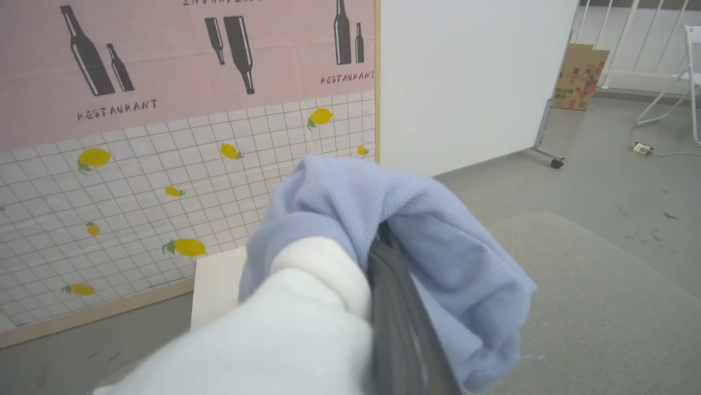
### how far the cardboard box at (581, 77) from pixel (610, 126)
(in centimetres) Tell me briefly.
Somewhere around 51.5 centimetres.

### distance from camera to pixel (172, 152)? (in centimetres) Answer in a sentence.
Pixel (172, 152) sits about 70.1 centimetres away.

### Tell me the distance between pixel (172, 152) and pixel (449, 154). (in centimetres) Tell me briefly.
Estimated: 117.3 centimetres.

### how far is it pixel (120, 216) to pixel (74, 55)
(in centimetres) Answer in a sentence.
The distance is about 41.4 centimetres.

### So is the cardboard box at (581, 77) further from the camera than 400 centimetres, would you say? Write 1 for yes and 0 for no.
0

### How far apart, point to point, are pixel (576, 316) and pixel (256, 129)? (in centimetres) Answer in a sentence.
It's about 82.8 centimetres.

